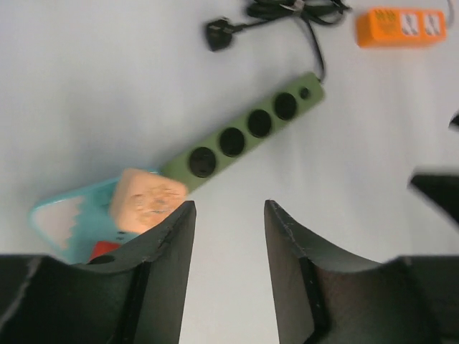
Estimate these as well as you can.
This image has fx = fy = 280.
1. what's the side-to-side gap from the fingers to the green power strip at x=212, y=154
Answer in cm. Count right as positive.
-2.1
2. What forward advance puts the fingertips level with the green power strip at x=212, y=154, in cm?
15.0
